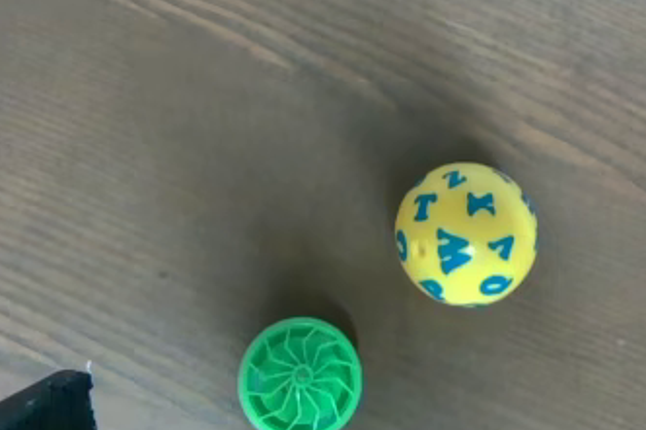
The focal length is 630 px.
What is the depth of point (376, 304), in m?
0.307
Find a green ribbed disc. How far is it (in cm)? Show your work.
Pixel: (298, 386)
Edges: (240, 381), (360, 381)
Size in the image = 360 − 240 = 120 px
Physical size ≈ 5.0 cm
Depth = focal length × physical size ÷ size in the image = 630 × 5.0 ÷ 120 = 26.2 cm
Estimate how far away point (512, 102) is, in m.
0.364
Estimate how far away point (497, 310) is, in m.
0.317
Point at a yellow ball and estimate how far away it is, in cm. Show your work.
Pixel: (467, 224)
Edges: (395, 234), (536, 234)
Size in the image = 536 − 395 = 141 px
Physical size ≈ 6.0 cm
Depth = focal length × physical size ÷ size in the image = 630 × 6.0 ÷ 141 = 26.8 cm
